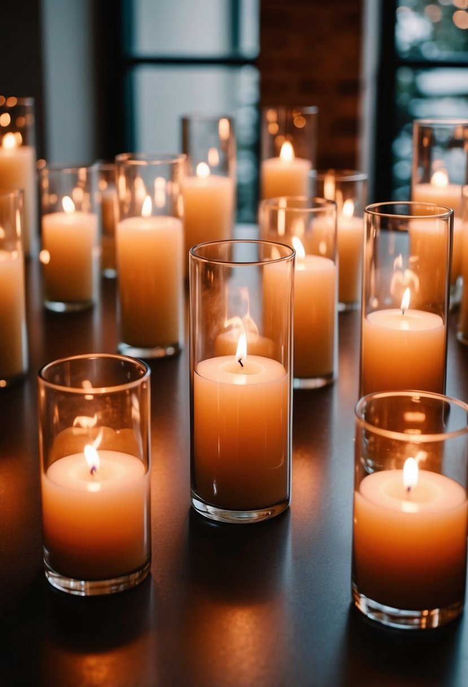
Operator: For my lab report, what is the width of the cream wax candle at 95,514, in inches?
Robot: About 2.9 in.
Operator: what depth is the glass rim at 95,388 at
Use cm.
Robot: About 100.1 cm.
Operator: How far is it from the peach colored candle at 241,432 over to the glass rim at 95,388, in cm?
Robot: About 14.6 cm.
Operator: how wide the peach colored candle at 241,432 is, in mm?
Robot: About 72 mm.
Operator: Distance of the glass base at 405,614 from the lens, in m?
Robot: About 0.971 m.
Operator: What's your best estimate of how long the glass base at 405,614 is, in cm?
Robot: About 7.1 cm.
